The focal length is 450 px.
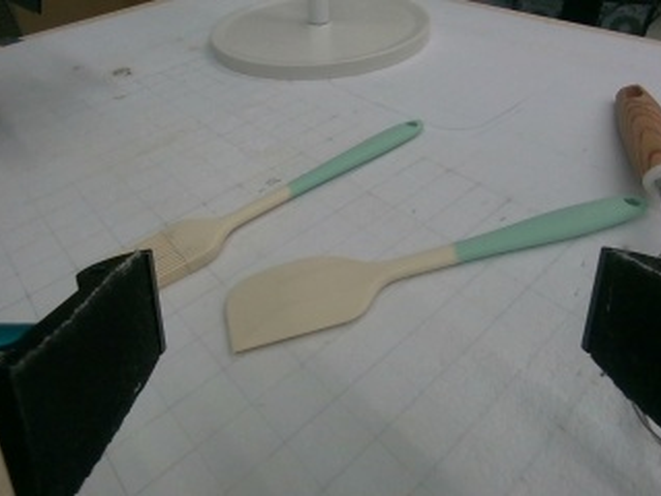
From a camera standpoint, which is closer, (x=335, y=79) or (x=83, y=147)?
(x=83, y=147)

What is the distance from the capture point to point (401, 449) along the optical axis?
5.83 inches

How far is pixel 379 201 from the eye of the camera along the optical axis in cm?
24.3

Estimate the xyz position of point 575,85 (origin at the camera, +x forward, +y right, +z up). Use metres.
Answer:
(0.327, 0.178, 0.118)

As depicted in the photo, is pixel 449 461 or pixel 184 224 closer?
pixel 449 461

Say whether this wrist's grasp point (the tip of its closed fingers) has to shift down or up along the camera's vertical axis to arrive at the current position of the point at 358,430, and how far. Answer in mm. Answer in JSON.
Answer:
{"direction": "down", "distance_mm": 56}

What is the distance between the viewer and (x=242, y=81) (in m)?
0.366

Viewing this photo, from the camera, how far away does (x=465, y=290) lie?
0.640ft

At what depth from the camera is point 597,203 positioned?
220 mm

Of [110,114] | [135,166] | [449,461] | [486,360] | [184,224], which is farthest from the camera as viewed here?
[110,114]

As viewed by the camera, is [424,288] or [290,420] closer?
[290,420]

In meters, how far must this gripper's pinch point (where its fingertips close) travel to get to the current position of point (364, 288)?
0.085

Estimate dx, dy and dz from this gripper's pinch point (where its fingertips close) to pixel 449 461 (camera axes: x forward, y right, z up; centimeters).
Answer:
(3.2, 3.1, -6.3)

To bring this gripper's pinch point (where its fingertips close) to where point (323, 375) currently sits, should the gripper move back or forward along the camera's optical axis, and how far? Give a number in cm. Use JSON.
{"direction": "forward", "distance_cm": 5.7}

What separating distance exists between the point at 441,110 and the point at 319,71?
107 millimetres

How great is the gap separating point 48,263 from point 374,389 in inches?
6.85

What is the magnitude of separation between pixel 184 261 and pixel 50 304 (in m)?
0.064

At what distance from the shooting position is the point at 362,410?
15.9 cm

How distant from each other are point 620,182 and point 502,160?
0.202 feet

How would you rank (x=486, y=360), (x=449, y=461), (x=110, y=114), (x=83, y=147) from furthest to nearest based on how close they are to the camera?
(x=110, y=114) → (x=83, y=147) → (x=486, y=360) → (x=449, y=461)

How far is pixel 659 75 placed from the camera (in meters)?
0.333

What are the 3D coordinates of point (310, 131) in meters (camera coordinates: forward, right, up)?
(0.300, -0.013, 0.078)

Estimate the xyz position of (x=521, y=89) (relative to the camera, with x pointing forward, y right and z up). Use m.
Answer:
(0.327, 0.139, 0.115)

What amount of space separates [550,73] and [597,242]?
19.3 centimetres

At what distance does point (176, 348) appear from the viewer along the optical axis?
0.182 m

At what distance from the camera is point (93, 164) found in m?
0.289

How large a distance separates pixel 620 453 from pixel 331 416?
3.69 inches
